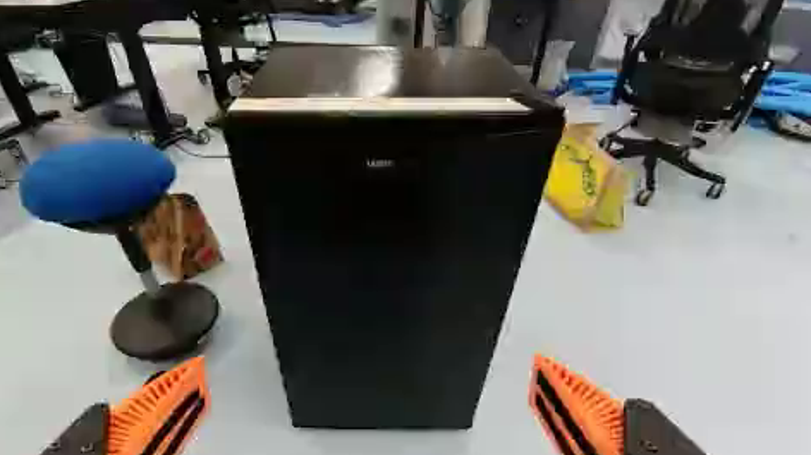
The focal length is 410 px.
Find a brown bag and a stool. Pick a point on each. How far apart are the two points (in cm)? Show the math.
Brown bag: pixel (179, 239), depth: about 140.1 cm
Stool: pixel (91, 184), depth: about 82.6 cm
Offset across the image: about 10.1 cm
Depth offset = 140.1 - 82.6 = 57.5 cm
Distance = sqrt(offset across the image^2 + depth offset^2) = sqrt(10.1^2 + 57.5^2) = 58.4 cm
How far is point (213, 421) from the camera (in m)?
1.06
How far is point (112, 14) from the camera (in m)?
1.73
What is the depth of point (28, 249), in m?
1.67
